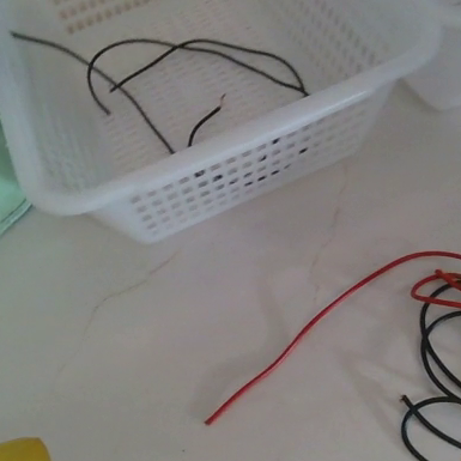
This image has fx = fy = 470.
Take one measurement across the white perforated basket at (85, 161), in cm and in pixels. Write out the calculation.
Actual size ≈ 24.1 cm
Edge pixels: (2, 120), (372, 120)
Size in the image = 372 - 2 = 370 px
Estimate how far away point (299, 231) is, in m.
0.34
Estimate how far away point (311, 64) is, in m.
0.41
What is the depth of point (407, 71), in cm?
26.4
